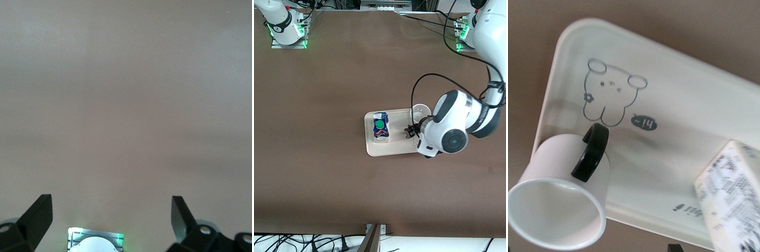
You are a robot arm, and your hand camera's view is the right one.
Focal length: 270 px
Measured at the fingertips, my distance to the milk at (759, 237) is 13 cm.
The distance separating the tray at (695, 112) from the fingertips is 17 cm.
